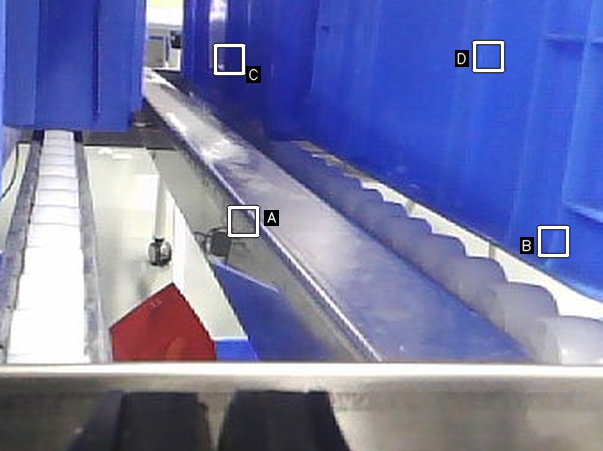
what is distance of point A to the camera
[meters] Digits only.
0.438
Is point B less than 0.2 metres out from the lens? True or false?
false
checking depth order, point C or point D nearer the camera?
point D
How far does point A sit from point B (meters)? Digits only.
0.160
